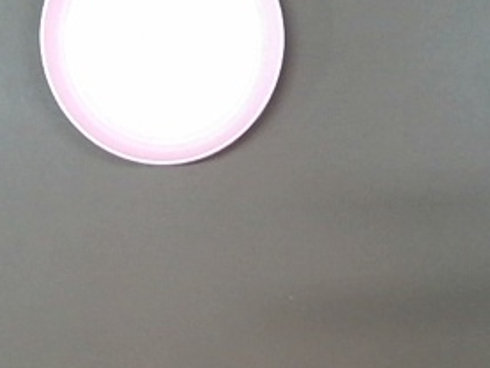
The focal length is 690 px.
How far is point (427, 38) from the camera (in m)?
0.575
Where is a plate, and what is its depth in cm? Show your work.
Position in the image: (161, 36)
Edge pixels: (39, 37), (283, 37)
Apparent size = 283 - 39 = 244 px
Physical size ≈ 19.9 cm
Distance from the camera = focal length × physical size / apparent size = 690 × 19.9 / 244 = 56.3 cm
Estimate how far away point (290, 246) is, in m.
0.612
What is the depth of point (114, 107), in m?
0.581
